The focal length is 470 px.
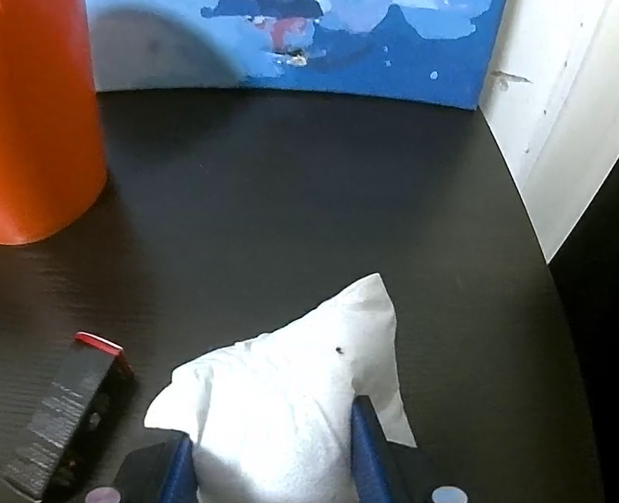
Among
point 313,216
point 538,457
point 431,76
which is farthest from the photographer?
point 431,76

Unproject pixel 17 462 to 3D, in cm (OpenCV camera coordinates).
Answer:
(-10.8, 7.6, 13.6)

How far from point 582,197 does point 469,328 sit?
8.44 inches

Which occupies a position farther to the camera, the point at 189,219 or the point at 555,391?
the point at 189,219

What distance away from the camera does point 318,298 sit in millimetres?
221

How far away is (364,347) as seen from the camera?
0.123 metres

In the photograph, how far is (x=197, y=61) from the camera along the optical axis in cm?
30.7

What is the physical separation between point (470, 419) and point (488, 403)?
0.013 metres

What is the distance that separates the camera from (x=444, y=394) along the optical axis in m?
0.195

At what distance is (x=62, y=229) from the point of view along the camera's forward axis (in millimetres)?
234

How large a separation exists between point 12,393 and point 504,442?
0.222 metres

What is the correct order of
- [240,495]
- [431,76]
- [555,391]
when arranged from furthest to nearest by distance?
[431,76] > [555,391] > [240,495]

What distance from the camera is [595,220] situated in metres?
0.326

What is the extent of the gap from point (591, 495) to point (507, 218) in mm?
166

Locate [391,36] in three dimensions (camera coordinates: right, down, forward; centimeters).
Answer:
(5.8, -14.9, 29.8)

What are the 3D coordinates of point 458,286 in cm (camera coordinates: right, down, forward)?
(7.7, 1.7, 23.4)

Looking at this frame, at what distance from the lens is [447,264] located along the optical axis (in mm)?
242

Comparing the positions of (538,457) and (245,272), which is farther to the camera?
(245,272)

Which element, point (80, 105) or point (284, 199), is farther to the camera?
point (284, 199)

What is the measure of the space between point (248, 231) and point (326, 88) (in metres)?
0.144

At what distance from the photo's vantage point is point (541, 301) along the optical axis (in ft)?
0.764

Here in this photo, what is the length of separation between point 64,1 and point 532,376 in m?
0.271

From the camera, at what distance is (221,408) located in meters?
0.106
